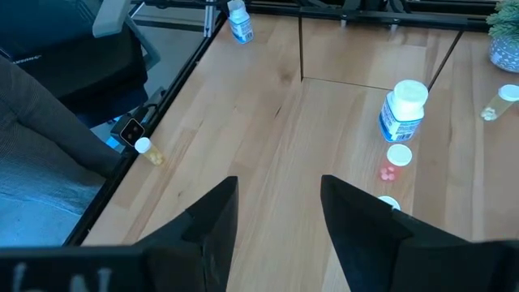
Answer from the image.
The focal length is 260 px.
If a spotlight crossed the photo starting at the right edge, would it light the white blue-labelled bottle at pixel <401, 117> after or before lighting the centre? before
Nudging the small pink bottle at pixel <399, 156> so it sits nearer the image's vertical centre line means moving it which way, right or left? left
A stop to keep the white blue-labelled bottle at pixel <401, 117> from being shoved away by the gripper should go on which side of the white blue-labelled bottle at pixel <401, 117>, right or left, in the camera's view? right
